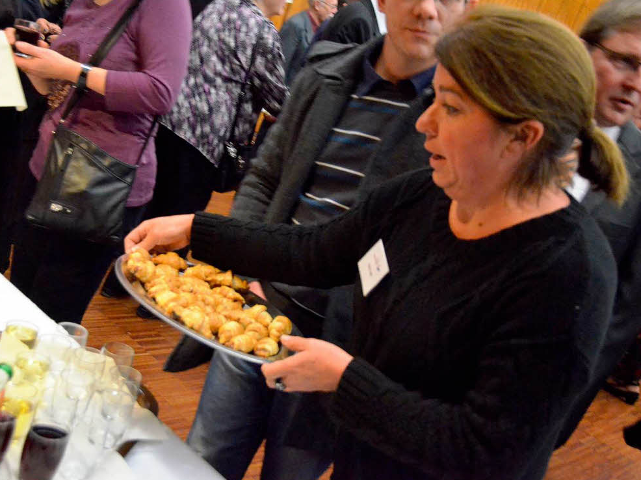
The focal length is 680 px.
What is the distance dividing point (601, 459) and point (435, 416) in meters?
3.33

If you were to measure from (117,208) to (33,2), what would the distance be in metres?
1.25

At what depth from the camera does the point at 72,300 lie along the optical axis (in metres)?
2.19

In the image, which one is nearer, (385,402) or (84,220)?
(385,402)

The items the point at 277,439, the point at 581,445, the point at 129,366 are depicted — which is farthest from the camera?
the point at 581,445

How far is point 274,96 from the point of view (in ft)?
10.3

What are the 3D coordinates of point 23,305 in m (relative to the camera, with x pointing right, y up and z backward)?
(-0.70, -0.15, -1.60)

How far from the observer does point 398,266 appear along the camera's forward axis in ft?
3.98

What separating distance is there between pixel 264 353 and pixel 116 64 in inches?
44.9

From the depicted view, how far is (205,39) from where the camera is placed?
298 centimetres

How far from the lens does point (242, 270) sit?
5.06 feet

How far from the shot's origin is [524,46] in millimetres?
978

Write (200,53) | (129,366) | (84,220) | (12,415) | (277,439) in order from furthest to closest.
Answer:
1. (200,53)
2. (84,220)
3. (277,439)
4. (129,366)
5. (12,415)

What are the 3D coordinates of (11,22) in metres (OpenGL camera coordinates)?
(-1.09, 0.77, -2.40)

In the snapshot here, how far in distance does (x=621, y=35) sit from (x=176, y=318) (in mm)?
1220

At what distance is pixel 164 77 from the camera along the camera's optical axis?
204 cm

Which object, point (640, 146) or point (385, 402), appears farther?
point (640, 146)

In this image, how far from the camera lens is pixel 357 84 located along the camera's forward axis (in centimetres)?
172

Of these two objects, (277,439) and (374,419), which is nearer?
(374,419)

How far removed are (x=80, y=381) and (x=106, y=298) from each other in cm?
256

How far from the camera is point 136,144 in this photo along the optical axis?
213 centimetres

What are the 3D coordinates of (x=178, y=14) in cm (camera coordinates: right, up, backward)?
(-42, 67, -203)

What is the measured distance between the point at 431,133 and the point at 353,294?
53 cm
